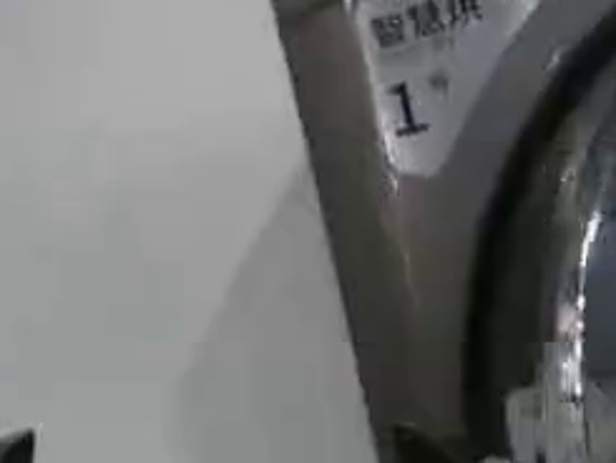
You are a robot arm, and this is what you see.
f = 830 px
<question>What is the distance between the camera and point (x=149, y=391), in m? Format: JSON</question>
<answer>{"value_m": 1.25}</answer>
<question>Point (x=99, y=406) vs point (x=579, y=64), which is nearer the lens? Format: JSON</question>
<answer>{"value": "point (x=579, y=64)"}</answer>
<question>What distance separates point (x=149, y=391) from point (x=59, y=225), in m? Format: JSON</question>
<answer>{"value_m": 0.30}</answer>
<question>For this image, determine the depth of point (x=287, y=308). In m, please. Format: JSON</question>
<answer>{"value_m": 1.24}</answer>
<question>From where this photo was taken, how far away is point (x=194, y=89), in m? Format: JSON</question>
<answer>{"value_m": 1.30}</answer>
